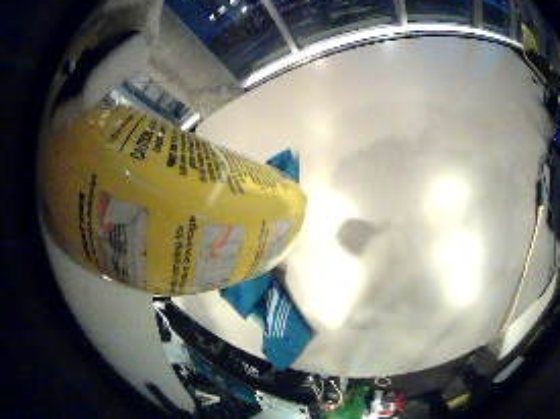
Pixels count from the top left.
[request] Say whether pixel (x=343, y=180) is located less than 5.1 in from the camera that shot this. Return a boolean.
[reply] false
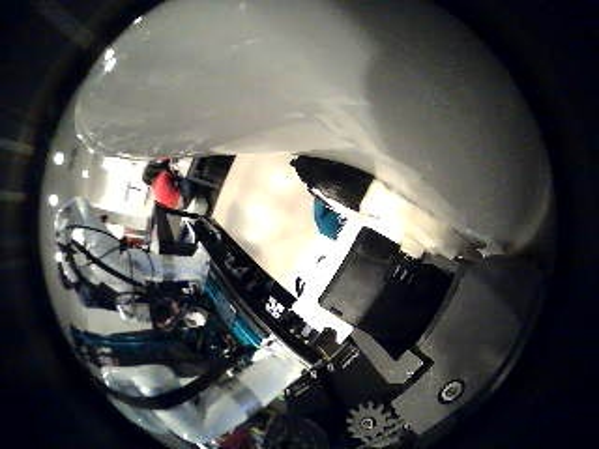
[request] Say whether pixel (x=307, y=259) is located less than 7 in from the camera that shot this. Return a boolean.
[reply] false
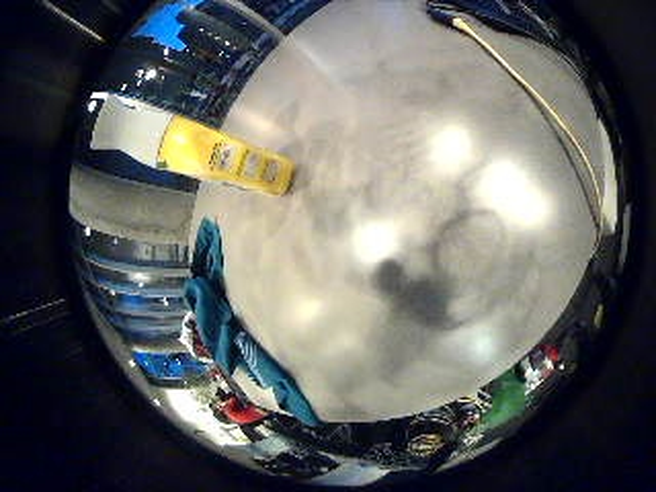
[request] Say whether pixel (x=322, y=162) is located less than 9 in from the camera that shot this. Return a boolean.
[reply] true
